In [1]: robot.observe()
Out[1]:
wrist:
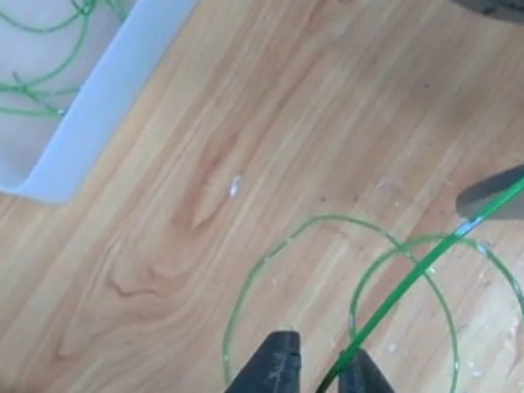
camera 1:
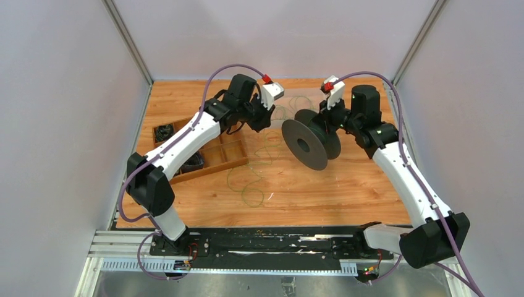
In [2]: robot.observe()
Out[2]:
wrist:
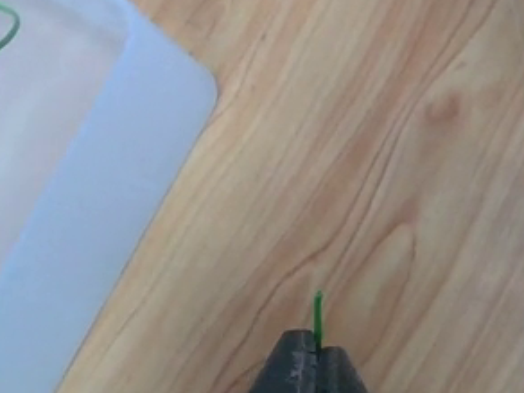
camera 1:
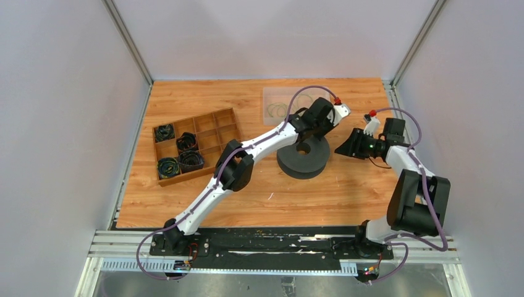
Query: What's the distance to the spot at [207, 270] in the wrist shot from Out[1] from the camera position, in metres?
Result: That's 0.357 metres.
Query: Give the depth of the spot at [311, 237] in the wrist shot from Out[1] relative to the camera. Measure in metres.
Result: It's roughly 0.356 metres from the lens.
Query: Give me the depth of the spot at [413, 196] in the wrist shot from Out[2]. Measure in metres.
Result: I'd estimate 0.202 metres.
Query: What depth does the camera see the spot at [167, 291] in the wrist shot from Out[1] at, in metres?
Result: About 0.357 metres.
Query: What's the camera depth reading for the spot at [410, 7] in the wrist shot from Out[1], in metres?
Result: About 0.364 metres from the camera.
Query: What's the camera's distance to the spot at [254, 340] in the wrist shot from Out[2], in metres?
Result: Around 0.208 metres.
